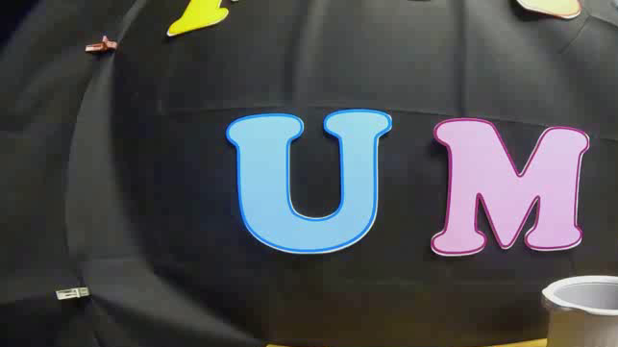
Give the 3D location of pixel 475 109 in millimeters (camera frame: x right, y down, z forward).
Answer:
(329, -163, 556)

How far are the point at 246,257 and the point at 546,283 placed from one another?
0.67m

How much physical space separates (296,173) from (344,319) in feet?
1.19

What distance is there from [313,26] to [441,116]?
0.39 meters

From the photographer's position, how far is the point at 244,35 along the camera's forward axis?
2.299 ft

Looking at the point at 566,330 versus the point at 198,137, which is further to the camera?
the point at 198,137

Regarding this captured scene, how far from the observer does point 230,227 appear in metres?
0.65

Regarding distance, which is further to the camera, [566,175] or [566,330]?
[566,175]

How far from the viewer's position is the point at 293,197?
24.27 inches

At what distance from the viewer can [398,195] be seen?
22.77 inches

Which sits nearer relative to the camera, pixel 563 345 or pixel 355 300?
pixel 563 345

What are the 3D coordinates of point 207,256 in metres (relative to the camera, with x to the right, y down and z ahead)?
(-0.246, 0.199, 0.663)

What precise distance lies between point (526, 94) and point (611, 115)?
269 millimetres

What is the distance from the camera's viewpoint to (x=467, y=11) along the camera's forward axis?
587 mm

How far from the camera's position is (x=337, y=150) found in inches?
23.82

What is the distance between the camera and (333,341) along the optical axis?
59.0cm

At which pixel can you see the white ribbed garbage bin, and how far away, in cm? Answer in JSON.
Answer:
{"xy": [601, 333], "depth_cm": 22.8}

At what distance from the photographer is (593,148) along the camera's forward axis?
485 millimetres
